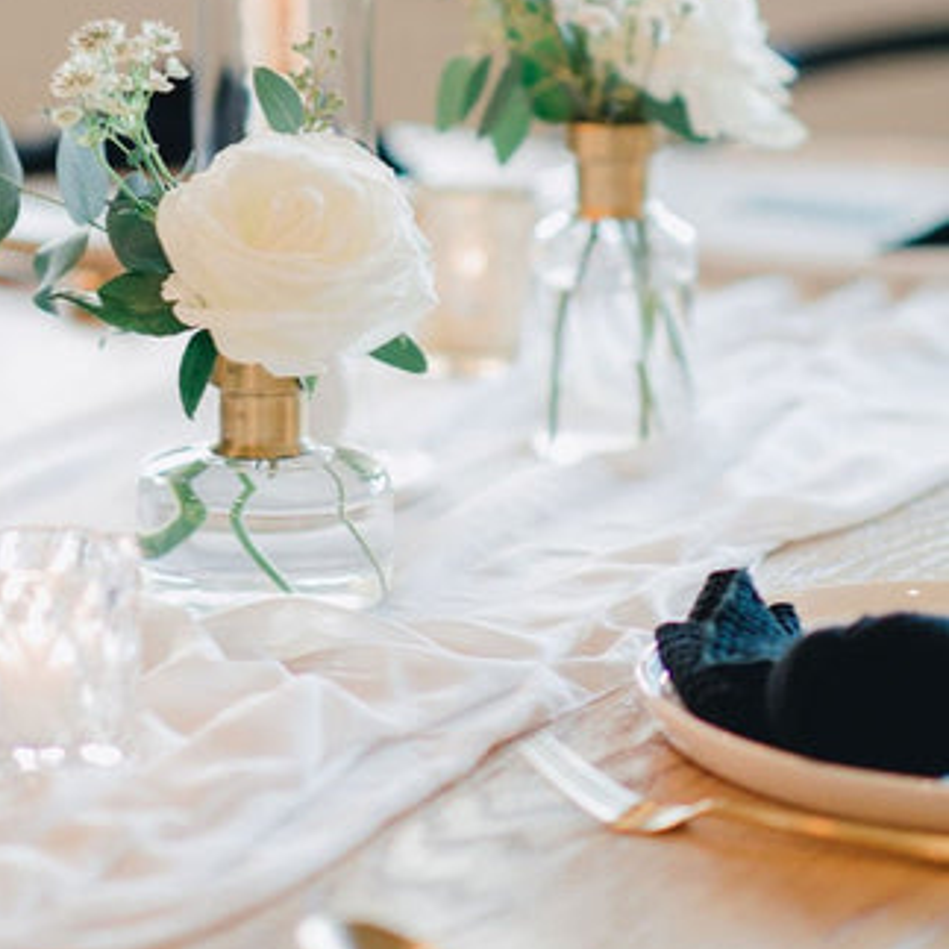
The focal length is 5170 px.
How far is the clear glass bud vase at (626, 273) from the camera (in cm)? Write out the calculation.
Edges: (616, 125), (616, 457)
Actual size ≈ 13.1 cm
Apparent size = 457 − 125 = 332 px
Distance from the camera = focal length × actual size ÷ apparent size = 5170 × 13.1 ÷ 332 = 204.0 cm
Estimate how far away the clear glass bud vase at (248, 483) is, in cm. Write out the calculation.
Edges: (137, 499), (391, 499)
Actual size ≈ 8.8 cm
Apparent size = 391 − 137 = 254 px
Distance from the camera = focal length × actual size ÷ apparent size = 5170 × 8.8 ÷ 254 = 179.1 cm
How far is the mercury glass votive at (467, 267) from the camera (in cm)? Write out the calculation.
Edges: (474, 185), (474, 374)
Actual size ≈ 8.0 cm
Apparent size = 374 − 185 = 189 px
Distance from the camera = focal length × actual size ÷ apparent size = 5170 × 8.0 ÷ 189 = 218.8 cm
